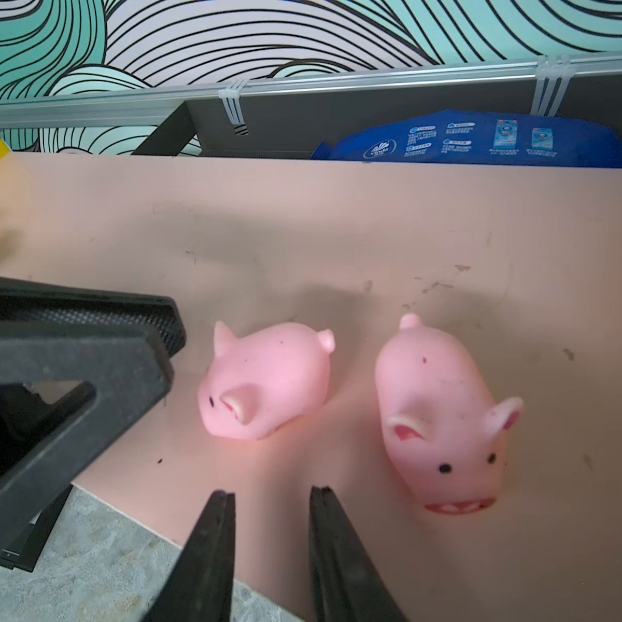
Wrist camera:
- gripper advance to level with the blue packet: 22.6 centimetres
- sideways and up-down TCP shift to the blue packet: right by 13.8 centimetres and up by 7.7 centimetres
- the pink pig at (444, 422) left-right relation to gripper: right
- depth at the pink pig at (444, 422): 8.6 centimetres
